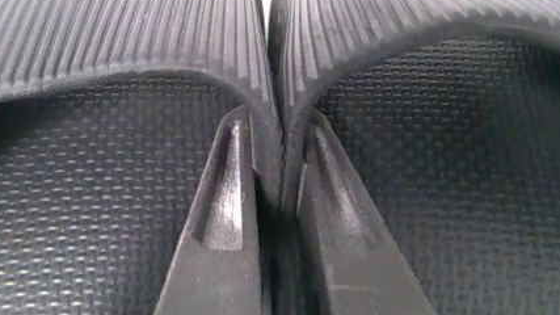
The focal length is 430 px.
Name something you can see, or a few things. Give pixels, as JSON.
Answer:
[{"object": "black slippers", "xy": [126, 76]}]

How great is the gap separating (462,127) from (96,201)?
0.582 ft

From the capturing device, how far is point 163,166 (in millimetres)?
192

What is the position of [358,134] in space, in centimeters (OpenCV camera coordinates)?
(3.7, -1.1, 20.7)

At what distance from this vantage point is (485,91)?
0.720 ft

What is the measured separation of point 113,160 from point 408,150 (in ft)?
0.457

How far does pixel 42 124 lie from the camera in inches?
7.49

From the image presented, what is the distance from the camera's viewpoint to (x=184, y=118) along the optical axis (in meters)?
0.192

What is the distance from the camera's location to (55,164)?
0.189 m

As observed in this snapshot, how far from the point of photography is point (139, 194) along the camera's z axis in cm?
18.9

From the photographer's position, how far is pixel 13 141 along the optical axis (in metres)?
0.188

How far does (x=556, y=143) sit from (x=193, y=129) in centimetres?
17.5

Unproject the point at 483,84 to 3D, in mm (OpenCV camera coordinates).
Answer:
(101, -37, 219)

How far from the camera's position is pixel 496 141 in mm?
215
